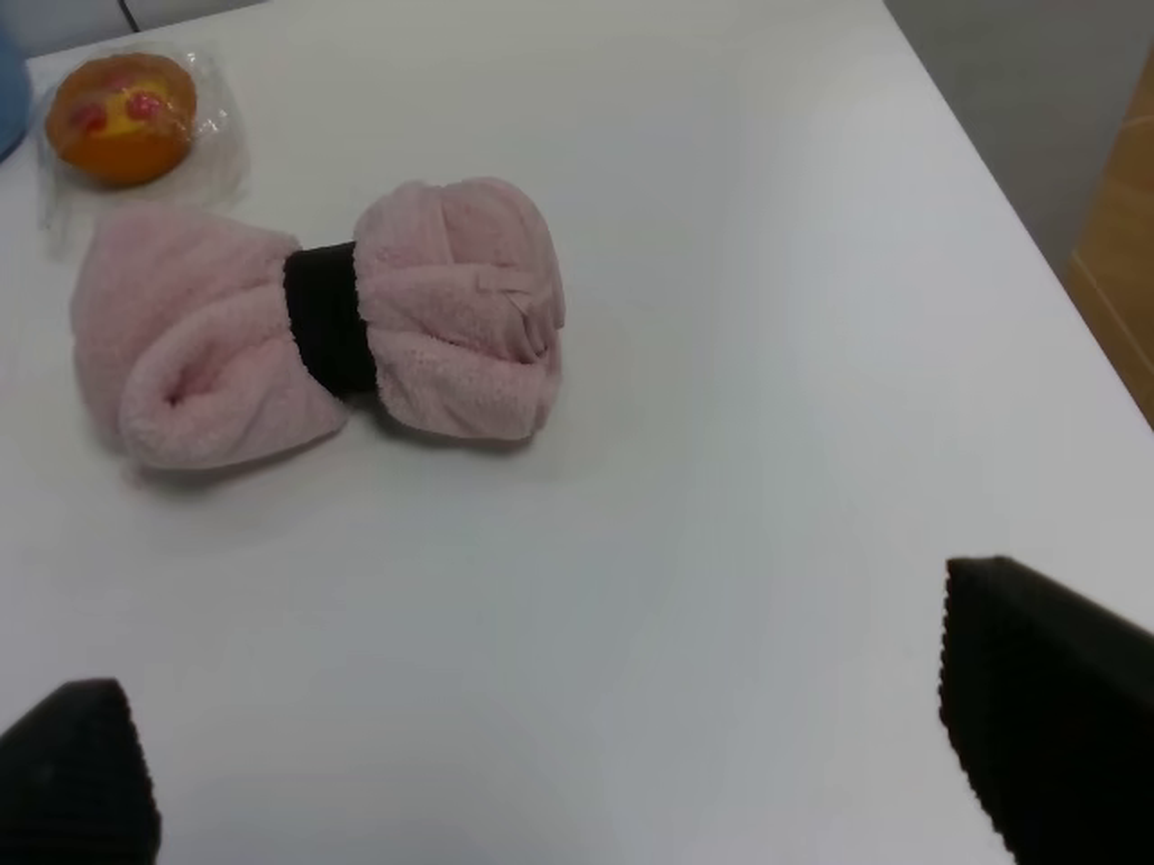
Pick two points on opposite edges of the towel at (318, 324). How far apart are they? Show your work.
Actual size ≈ 17.2 cm
Edge pixels: (74, 342), (563, 307)
Size in the image = √((563 - 74)² + (342 - 307)²) = 490 px
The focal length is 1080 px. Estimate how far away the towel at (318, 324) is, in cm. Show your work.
Distance from the camera = focal length · actual size / size in the image = 1080 · 17.2 / 490 = 37.9 cm
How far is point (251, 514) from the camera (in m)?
0.403
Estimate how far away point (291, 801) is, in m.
0.334
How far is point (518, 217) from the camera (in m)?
0.385
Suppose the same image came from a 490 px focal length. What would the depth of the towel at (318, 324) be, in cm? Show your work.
Distance from the camera = focal length · actual size / size in the image = 490 · 17.2 / 490 = 17.2 cm
